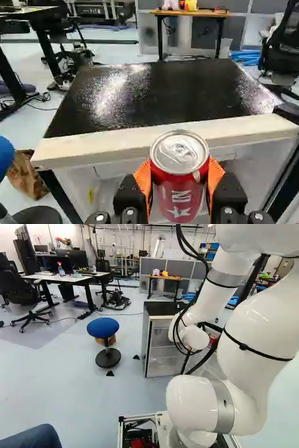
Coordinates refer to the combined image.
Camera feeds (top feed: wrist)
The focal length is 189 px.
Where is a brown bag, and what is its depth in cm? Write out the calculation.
Location: (27, 175)
Edges: (15, 150), (33, 199)
Size in the image = √((33 - 15)² + (199 - 150)²) = 52 px
True size ≈ 29.6 cm
Distance from the camera = focal length × true size / size in the image = 189 × 29.6 / 52 = 107.6 cm
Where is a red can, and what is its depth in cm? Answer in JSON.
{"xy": [180, 189], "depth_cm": 16.4}
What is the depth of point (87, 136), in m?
0.295
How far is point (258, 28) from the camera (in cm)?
286.2
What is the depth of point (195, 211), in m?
0.199
